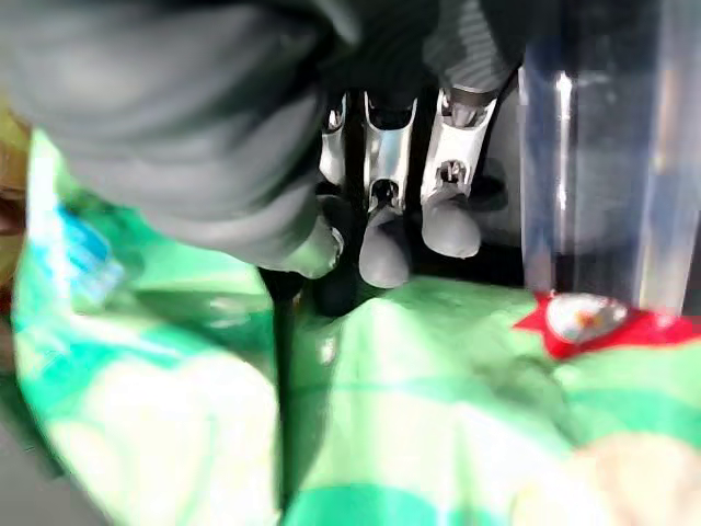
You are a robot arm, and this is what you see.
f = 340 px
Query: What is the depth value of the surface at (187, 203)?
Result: The depth of the surface at (187, 203) is 1.9 in.
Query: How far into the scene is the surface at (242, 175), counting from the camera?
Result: The surface at (242, 175) is at a depth of 1.9 in.
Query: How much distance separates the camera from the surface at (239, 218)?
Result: The camera sees the surface at (239, 218) at a depth of 2.1 in.
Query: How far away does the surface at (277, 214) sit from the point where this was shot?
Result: From where the picture was taken, the surface at (277, 214) is about 2.2 in away.
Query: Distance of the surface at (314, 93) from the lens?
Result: From the viewpoint of this photo, the surface at (314, 93) is 2.0 in away.
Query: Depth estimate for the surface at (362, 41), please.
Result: The surface at (362, 41) is at a depth of 2.4 in.
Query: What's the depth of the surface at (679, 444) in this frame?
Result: As far as I can tell, the surface at (679, 444) is 2.9 in from the camera.
